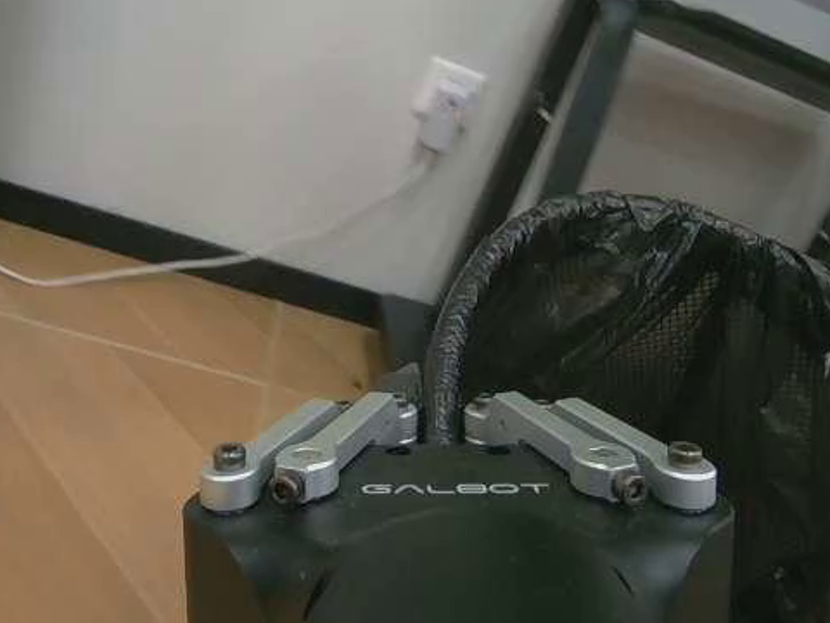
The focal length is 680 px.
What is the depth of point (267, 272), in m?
1.06
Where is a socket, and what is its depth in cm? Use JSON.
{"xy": [446, 94], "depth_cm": 96.8}
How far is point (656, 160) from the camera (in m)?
1.05
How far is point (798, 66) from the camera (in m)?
0.71
